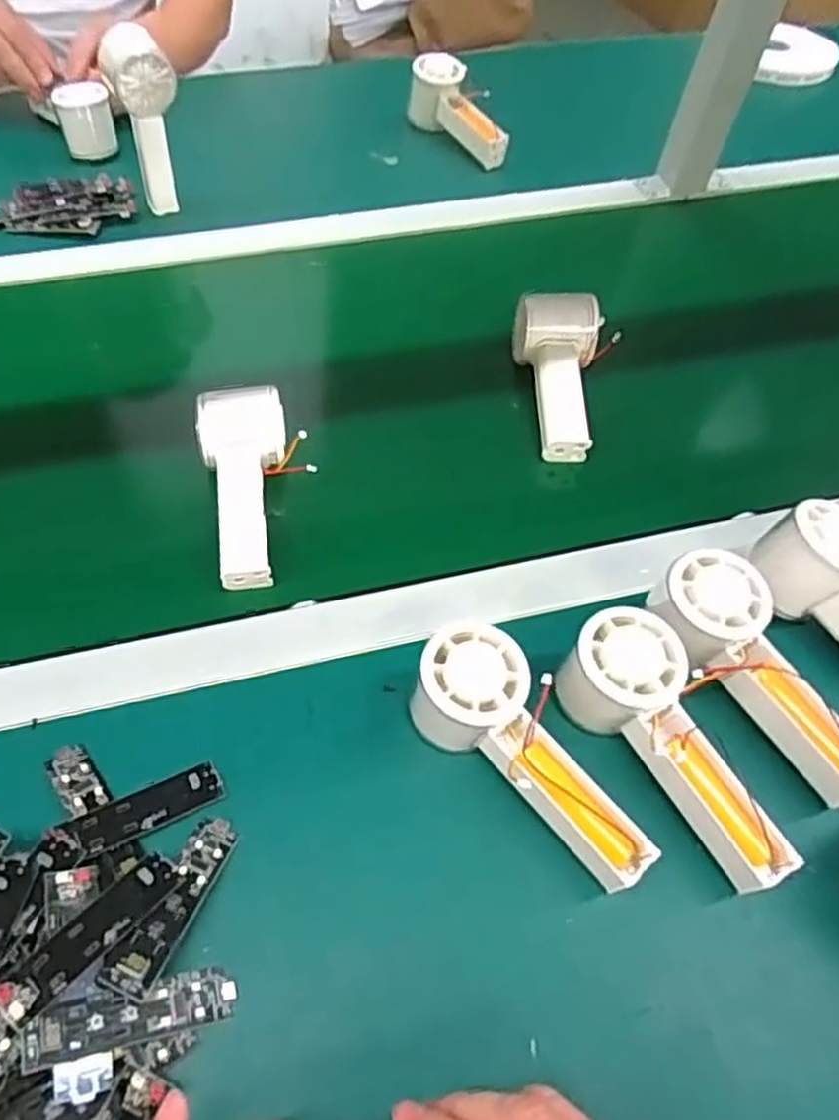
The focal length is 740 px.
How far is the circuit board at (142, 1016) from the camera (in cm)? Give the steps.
Endpoints: (18, 1043), (238, 990)
Real span ≈ 10.0 cm
Span in pixels = sqrt((238 - 18)^2 + (1043 - 990)^2) = 226 px
Distance from the camera = focal length * real span / span in pixels = 740 * 10.0 / 226 = 32.7 cm
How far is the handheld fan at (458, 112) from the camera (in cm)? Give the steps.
Endpoints: (410, 78), (509, 139)
Real span ≈ 12.7 cm
Span in pixels = sqrt((509 - 410)^2 + (139 - 78)^2) = 116 px
Distance from the camera = focal length * real span / span in pixels = 740 * 12.7 / 116 = 81.0 cm
